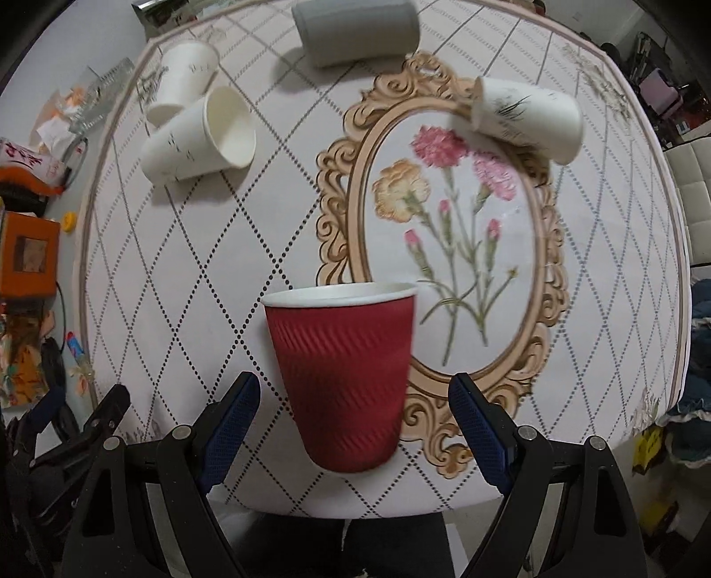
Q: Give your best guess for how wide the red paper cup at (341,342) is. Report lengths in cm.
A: 6.4 cm.
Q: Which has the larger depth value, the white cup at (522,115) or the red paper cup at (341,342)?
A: The white cup.
